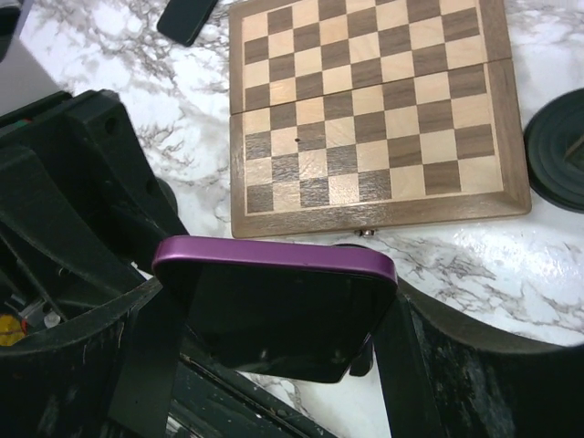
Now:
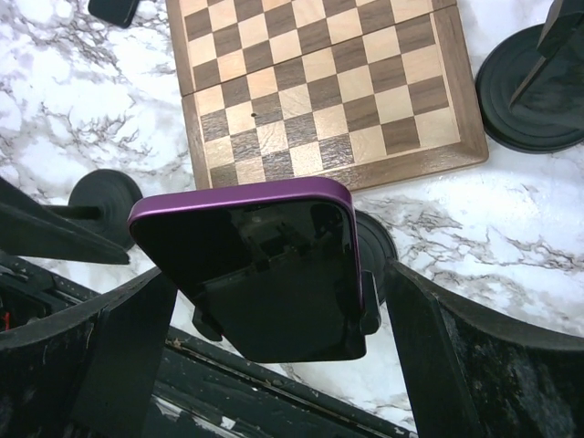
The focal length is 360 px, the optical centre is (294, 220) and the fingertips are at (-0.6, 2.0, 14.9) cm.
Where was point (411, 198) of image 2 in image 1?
[445, 242]
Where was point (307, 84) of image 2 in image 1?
[353, 117]
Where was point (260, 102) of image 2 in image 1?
[305, 129]
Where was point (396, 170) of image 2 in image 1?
[433, 211]
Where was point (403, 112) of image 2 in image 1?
[447, 155]
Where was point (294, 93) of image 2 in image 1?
[340, 124]
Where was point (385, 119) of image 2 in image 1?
[428, 159]
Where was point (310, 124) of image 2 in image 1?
[352, 156]
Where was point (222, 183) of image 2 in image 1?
[256, 202]
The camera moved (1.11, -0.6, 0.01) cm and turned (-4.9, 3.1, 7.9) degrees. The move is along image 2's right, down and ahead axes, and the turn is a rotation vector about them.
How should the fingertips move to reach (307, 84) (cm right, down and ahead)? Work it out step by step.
Match in image 1: (353, 117)
Lens distortion: small, but the parallax is too slight for a reliable depth
Estimated depth ≈ 35.7 cm
Right of the camera = (x − centre x) × depth ÷ focal length = (307 − 294) × 35.7 ÷ 360 = 1.3 cm
Down from the camera = (y − centre y) × depth ÷ focal length = (84 − 220) × 35.7 ÷ 360 = -13.5 cm
Offset = (right, down, depth) − fingertips = (1.3, -13.5, 35.7) − (-0.6, 2.0, 14.9) = (1.9, -15.5, 20.8) cm
Between the fingers? no
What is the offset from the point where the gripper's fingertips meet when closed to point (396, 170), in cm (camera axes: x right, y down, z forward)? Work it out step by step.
Match in image 1: (433, 211)
Lens distortion: small, but the parallax is too slight for a reliable depth
Estimated depth ≈ 33.3 cm
Right of the camera = (x − centre x) × depth ÷ focal length = (396 − 294) × 33.3 ÷ 360 = 9.4 cm
Down from the camera = (y − centre y) × depth ÷ focal length = (170 − 220) × 33.3 ÷ 360 = -4.6 cm
Offset = (right, down, depth) − fingertips = (9.4, -4.6, 33.3) − (-0.6, 2.0, 14.9) = (10.0, -6.6, 18.4) cm
Between the fingers? no
